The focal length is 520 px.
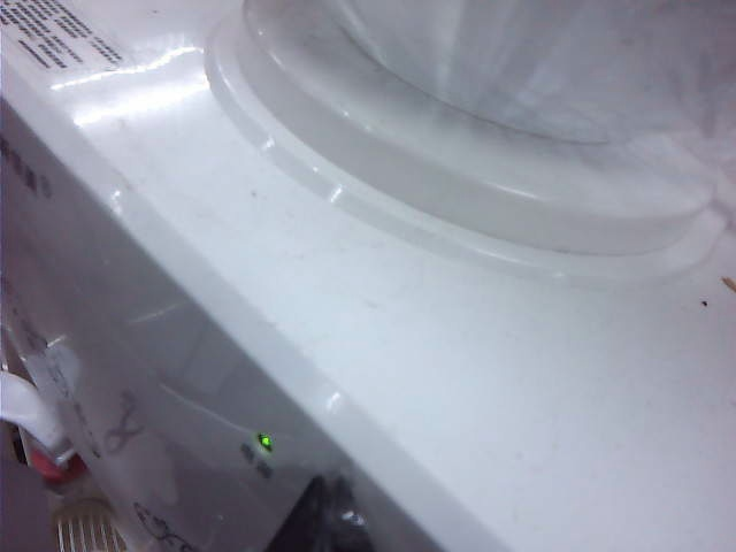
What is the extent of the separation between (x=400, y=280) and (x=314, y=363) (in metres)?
0.035

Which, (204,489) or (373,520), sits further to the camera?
(204,489)

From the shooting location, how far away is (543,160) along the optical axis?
0.155 metres

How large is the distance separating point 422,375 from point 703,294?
0.366 ft

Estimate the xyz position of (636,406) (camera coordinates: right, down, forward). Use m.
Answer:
(0.061, 0.031, 0.123)

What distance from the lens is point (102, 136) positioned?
5.56 inches

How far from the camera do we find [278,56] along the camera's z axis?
0.555 feet

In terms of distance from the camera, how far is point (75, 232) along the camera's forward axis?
5.75 inches

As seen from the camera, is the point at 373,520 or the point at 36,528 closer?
the point at 373,520

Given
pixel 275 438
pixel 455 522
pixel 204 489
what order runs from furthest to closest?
pixel 204 489 > pixel 275 438 > pixel 455 522

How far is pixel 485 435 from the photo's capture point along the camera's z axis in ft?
0.345

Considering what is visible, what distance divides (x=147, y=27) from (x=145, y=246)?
11.2 cm

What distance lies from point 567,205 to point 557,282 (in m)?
0.023

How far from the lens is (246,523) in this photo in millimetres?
136

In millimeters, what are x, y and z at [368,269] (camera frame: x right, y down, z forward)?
(-2, -1, 131)

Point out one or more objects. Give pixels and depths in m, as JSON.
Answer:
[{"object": "green light", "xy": [262, 439], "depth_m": 0.117}]

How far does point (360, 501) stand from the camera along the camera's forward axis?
0.333 ft

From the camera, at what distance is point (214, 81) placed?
6.92 inches
